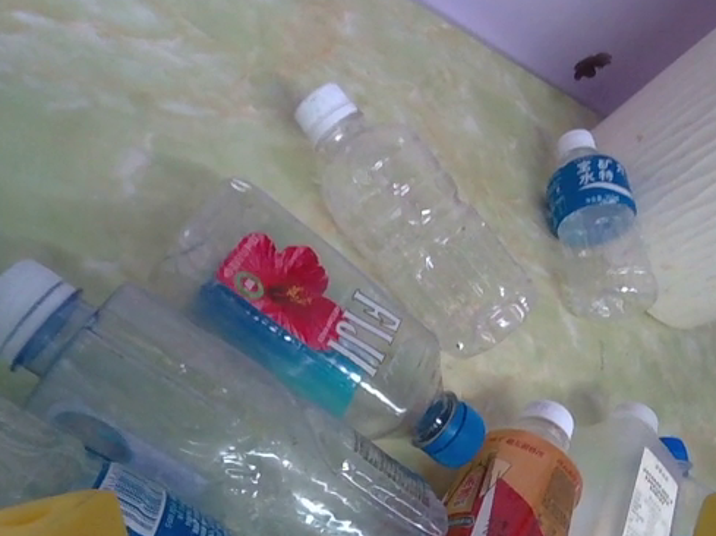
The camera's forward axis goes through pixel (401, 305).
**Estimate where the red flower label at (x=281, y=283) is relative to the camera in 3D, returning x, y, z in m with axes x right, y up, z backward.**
-0.048, 0.009, -0.232

